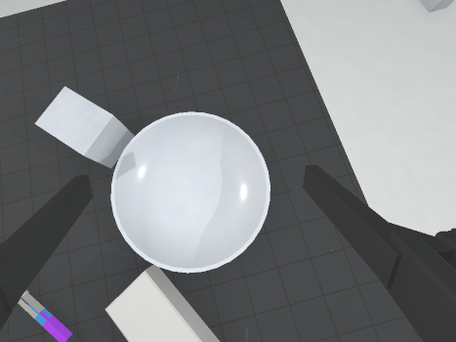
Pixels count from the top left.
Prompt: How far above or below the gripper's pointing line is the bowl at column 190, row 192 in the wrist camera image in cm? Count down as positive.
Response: +5.7

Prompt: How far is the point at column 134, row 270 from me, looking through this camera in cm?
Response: 21.9

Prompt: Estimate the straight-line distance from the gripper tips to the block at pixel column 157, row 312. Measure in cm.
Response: 11.7

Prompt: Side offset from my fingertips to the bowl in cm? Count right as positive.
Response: -0.6

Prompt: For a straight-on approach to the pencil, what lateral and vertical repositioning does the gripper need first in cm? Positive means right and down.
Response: -12.5, +14.1

